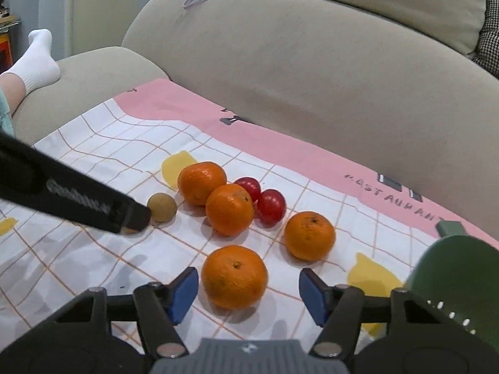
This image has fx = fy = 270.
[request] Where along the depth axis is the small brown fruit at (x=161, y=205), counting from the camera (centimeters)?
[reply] Around 23.1 cm.
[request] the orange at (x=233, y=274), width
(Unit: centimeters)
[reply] Close to 4.5 cm.
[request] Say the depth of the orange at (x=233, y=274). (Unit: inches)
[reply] Depth: 6.8 in.
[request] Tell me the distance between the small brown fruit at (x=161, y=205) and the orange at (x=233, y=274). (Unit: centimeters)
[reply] Around 10.1 cm, point to point.
